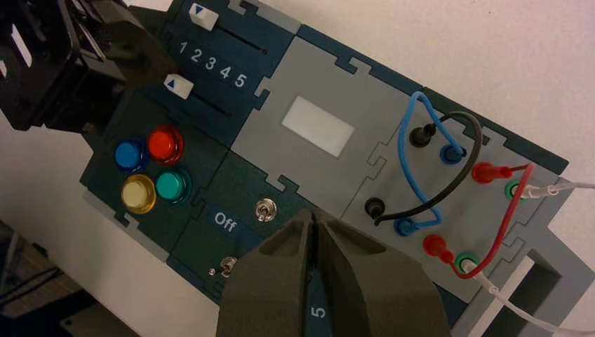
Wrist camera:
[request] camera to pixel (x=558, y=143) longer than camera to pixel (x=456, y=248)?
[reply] yes
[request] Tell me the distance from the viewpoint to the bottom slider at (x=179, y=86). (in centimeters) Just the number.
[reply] 23
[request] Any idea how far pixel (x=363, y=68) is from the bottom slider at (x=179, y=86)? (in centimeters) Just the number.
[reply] 14
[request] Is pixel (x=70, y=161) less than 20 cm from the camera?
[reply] no
